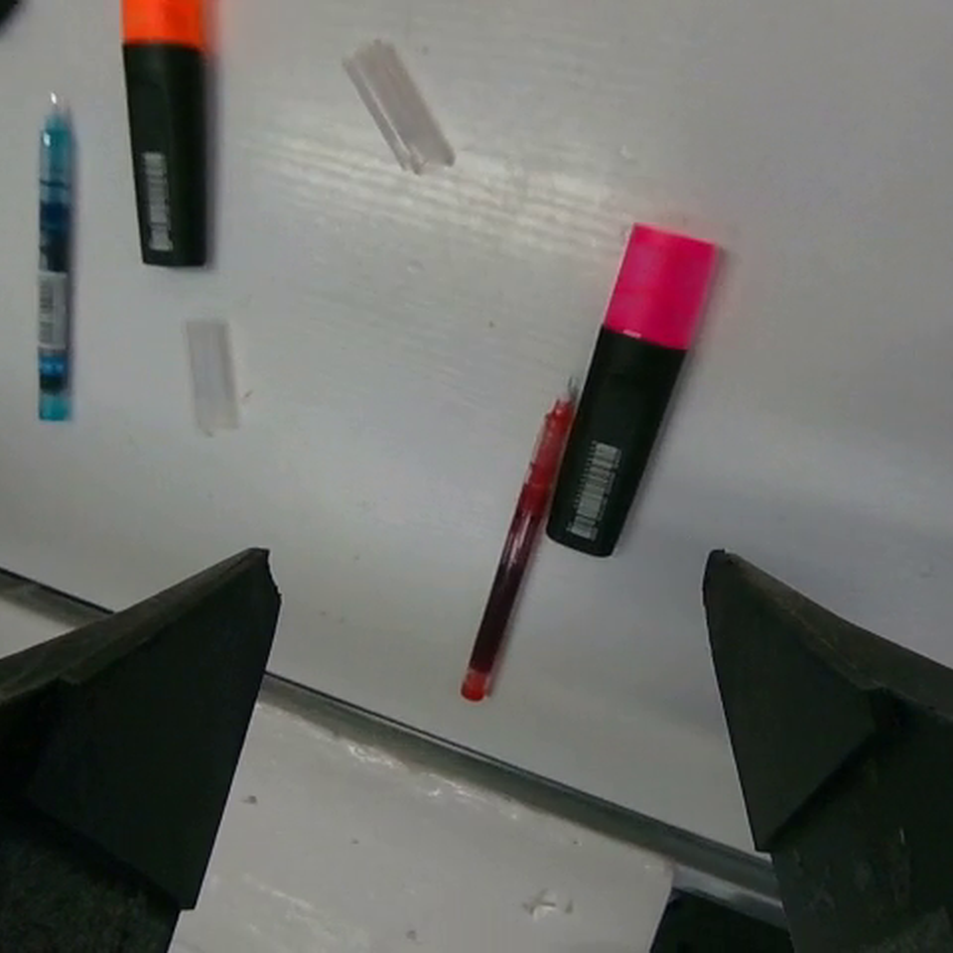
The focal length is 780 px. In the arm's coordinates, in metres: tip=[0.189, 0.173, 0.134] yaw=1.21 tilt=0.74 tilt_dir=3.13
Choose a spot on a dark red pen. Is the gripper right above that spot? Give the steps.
Dark red pen: at (533, 501)
Spot straight below the gripper: (600, 473)
Error right in the picture ≈ -0.025 m
Error up in the picture ≈ -0.013 m
Picture right, in the arm's axes = (cos(yaw), sin(yaw)) = (cos(1.21), sin(1.21)) = (0.353, 0.936)
Picture up, in the arm's axes = (-sin(yaw), cos(yaw)) = (-0.936, 0.353)
Move = error right · picture right + error up · picture up = -0.025 · (0.353, 0.936) + (-0.013) · (-0.936, 0.353) = (0.003, -0.028) m
New position = tip + move = (0.189, 0.173) + (0.003, -0.028) = (0.192, 0.145) m
Length of the move = √(0.003² + (-0.028)²) = 0.028 m
Lined up (within 0.02 m)? 0.028 ≥ 0.02, so no
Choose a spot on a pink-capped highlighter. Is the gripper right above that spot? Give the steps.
Pink-capped highlighter: at (666, 272)
Spot straight below the gripper: (600, 473)
Error right in the picture ≈ 0.018 m
Error up in the picture ≈ 0.061 m
Picture right, in the arm's axes = (cos(yaw), sin(yaw)) = (cos(1.21), sin(1.21)) = (0.353, 0.936)
Picture up, in the arm's axes = (-sin(yaw), cos(yaw)) = (-0.936, 0.353)
Move = error right · picture right + error up · picture up = 0.018 · (0.353, 0.936) + 0.061 · (-0.936, 0.353) = (-0.051, 0.038) m
New position = tip + move = (0.189, 0.173) + (-0.051, 0.038) = (0.138, 0.211) m
Length of the move = √((-0.051)² + 0.038²) = 0.064 m
Lined up (within 0.02 m)? 0.064 ≥ 0.02, so no
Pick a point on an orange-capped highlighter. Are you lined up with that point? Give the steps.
Orange-capped highlighter: at (163, 30)
Spot straight below the gripper: (600, 473)
Error right in the picture ≈ -0.147 m
Error up in the picture ≈ 0.142 m
Picture right, in the arm's axes = (cos(yaw), sin(yaw)) = (cos(1.21), sin(1.21)) = (0.353, 0.936)
Picture up, in the arm's axes = (-sin(yaw), cos(yaw)) = (-0.936, 0.353)
Move = error right · picture right + error up · picture up = -0.147 · (0.353, 0.936) + 0.142 · (-0.936, 0.353) = (-0.185, -0.087) m
New position = tip + move = (0.189, 0.173) + (-0.185, -0.087) = (0.004, 0.086) m
Length of the move = √((-0.185)² + (-0.087)²) = 0.204 m
Lined up (within 0.02 m)? 0.204 ≥ 0.02, so no
